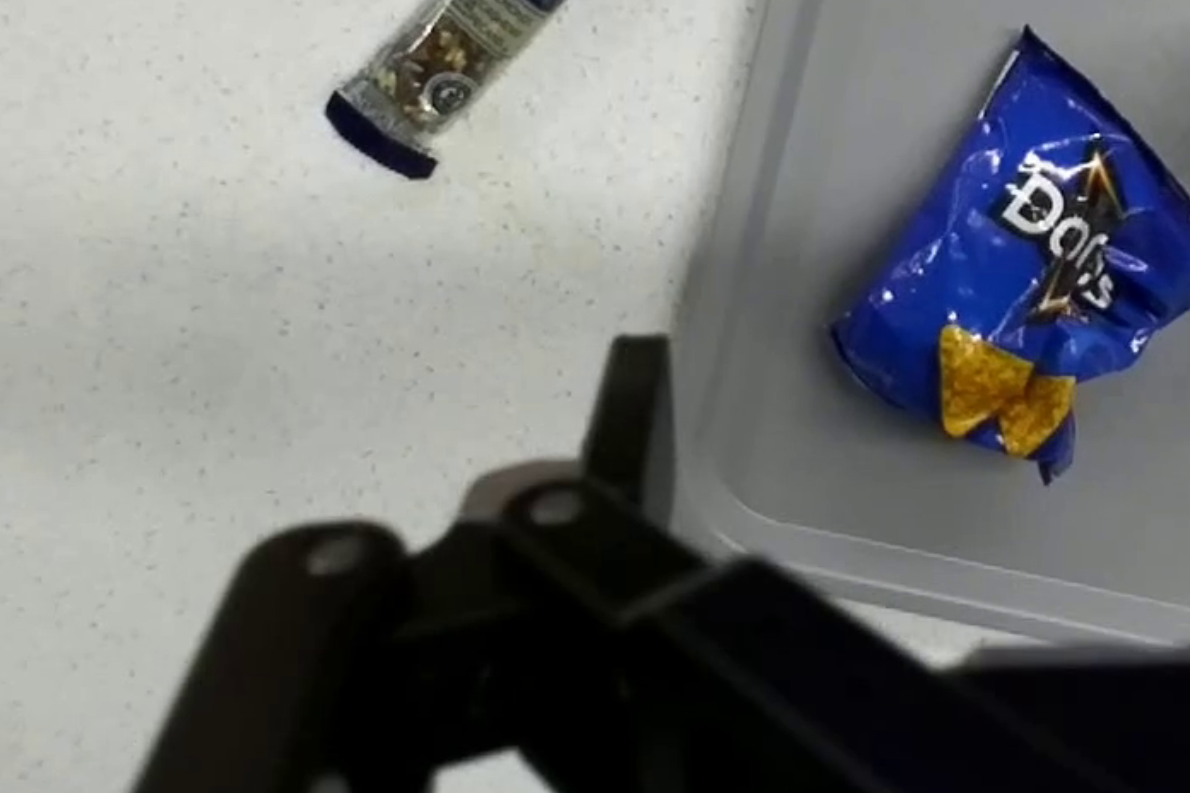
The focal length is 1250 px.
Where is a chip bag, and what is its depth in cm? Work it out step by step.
Location: (1062, 250)
Opposite edges: (944, 431), (1136, 134)
Size in pixels = sqrt((1136 - 944)^2 + (431 - 134)^2) = 354 px
Actual size: about 12.6 cm
Distance = focal length * actual size / size in pixels = 1250 * 12.6 / 354 = 44.5 cm
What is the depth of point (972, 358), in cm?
44.5
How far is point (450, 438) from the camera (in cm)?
51.3
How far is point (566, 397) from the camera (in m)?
0.509
